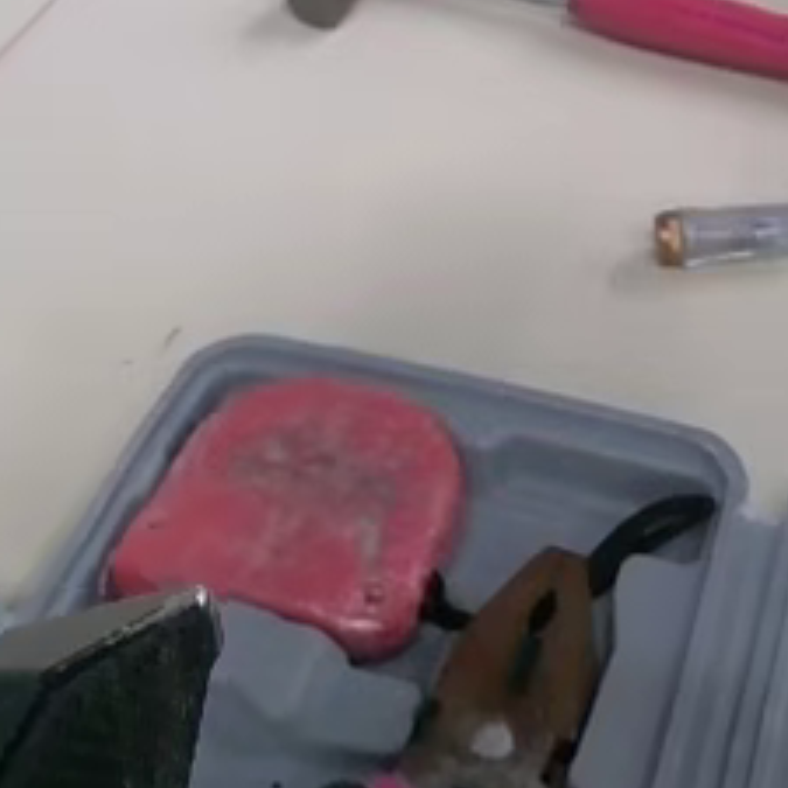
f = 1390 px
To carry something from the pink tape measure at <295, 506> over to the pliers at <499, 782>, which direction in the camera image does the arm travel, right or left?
right
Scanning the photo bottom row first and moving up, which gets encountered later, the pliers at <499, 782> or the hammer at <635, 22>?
the hammer
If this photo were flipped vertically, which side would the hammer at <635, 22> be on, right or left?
right
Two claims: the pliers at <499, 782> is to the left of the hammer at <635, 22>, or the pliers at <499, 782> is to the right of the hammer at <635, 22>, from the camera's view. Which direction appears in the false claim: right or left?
right
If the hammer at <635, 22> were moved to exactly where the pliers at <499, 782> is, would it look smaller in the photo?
no
